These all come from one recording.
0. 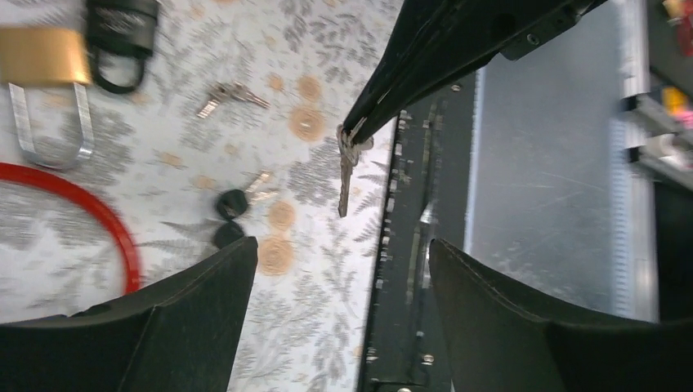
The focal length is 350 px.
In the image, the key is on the left.
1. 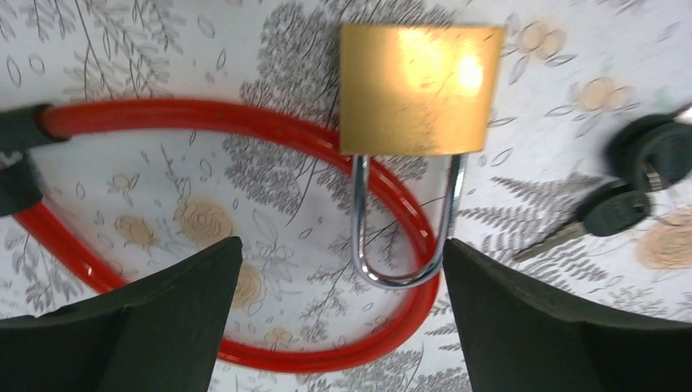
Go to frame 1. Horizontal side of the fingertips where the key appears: right
